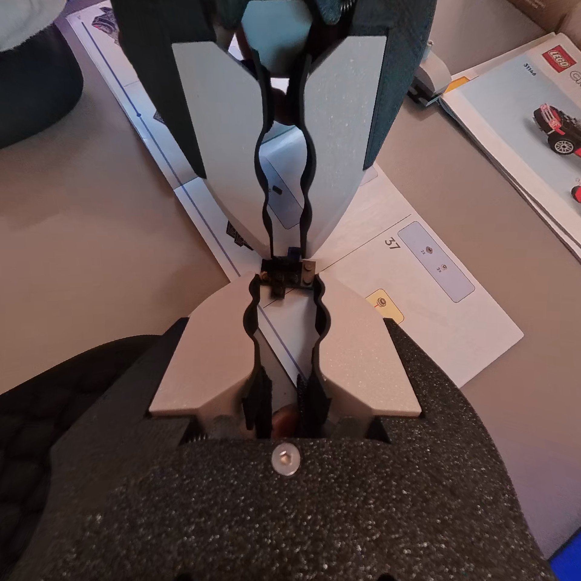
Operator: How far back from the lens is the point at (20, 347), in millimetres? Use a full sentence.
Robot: From where the picture was taken, the point at (20, 347) is about 137 millimetres away.
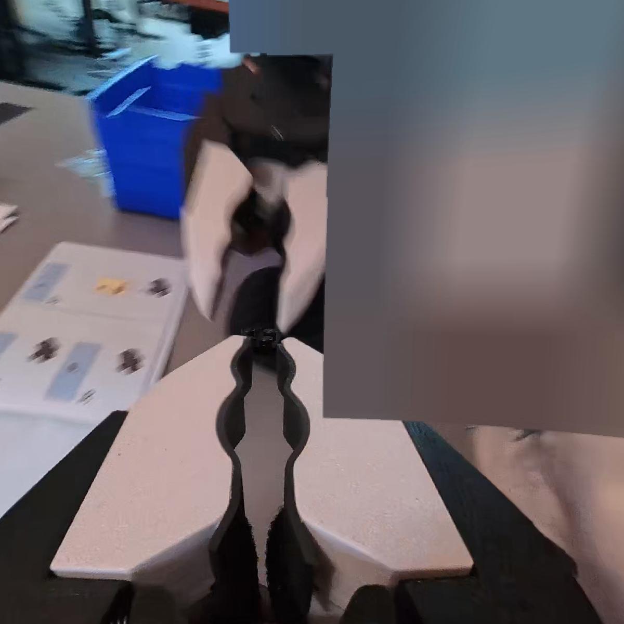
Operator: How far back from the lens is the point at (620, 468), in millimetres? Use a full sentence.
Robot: From where the picture was taken, the point at (620, 468) is about 186 millimetres away.
